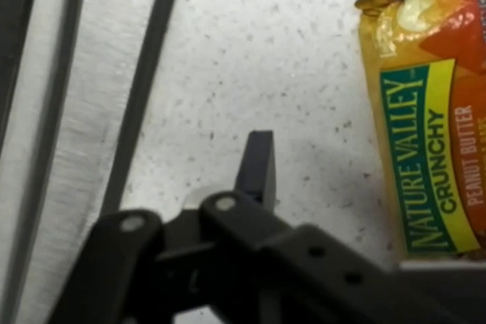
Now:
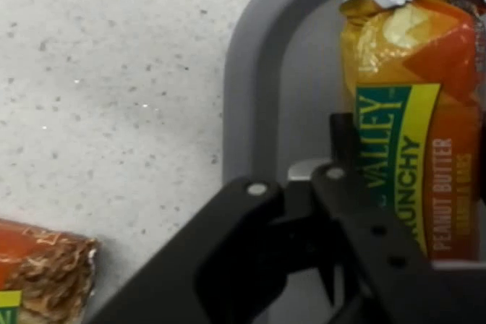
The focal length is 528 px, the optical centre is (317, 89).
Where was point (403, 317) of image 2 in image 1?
on the gripper
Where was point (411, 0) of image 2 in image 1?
moved
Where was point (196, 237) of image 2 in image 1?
on the gripper
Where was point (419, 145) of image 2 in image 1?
moved
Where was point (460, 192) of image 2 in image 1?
moved
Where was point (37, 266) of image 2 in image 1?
out of view
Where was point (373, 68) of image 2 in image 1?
moved
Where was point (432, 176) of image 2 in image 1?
moved
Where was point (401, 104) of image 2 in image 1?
moved
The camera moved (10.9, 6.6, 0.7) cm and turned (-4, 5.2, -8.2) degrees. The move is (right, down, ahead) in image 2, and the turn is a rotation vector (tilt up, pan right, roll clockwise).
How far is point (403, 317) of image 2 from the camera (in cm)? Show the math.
Match in image 1: it moves with the camera, so can't triangulate
Depth by eye ≈ 7.4 cm
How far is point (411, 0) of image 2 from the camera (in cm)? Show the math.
Match in image 1: it moved, so can't triangulate
Depth by eye ≈ 14.7 cm
